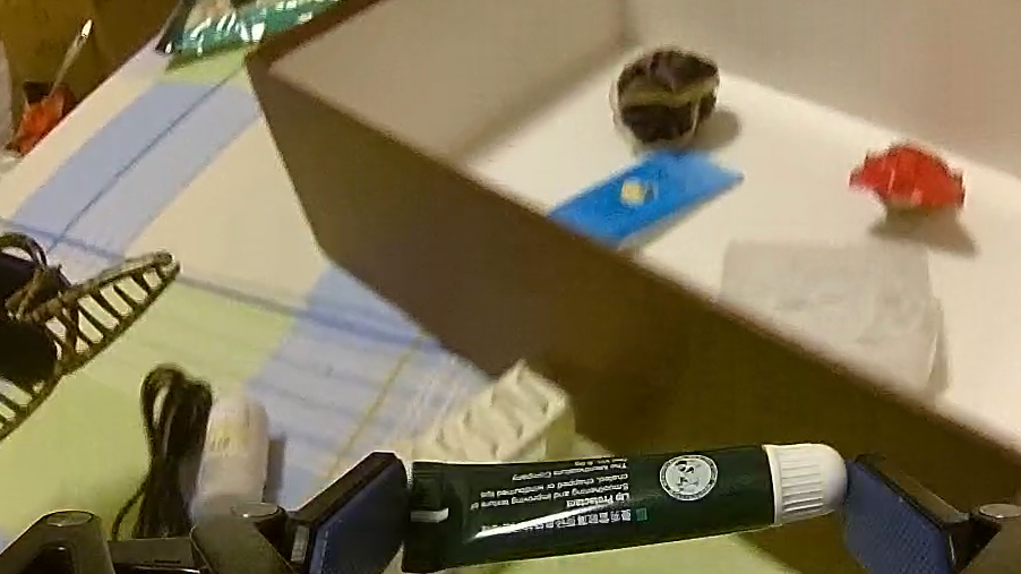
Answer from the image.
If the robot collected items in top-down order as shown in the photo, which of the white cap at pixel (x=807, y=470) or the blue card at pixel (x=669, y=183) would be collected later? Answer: The white cap
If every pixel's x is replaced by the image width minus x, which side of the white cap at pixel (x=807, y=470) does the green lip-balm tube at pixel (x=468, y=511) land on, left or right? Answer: Right
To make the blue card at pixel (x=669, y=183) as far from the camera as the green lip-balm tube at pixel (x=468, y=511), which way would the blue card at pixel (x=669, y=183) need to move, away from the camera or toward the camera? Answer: Toward the camera
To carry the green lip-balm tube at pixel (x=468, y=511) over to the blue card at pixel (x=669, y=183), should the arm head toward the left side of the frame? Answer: No
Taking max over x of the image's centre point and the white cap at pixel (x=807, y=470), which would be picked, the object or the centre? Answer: The object
